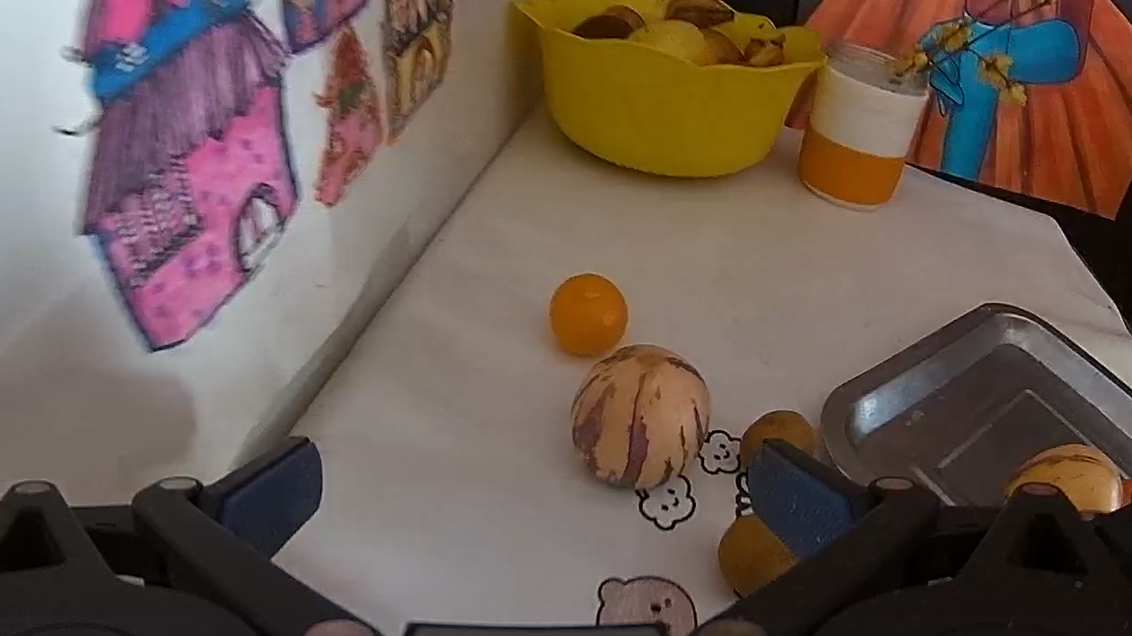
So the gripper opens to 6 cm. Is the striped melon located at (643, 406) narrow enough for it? Yes
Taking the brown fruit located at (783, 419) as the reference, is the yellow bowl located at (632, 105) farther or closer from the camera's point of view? Farther
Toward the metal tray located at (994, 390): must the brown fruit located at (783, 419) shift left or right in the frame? Right
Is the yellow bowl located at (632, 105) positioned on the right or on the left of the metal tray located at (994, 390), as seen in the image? Left
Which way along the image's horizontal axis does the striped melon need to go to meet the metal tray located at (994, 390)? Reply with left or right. Right
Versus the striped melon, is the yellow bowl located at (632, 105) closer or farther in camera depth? Farther
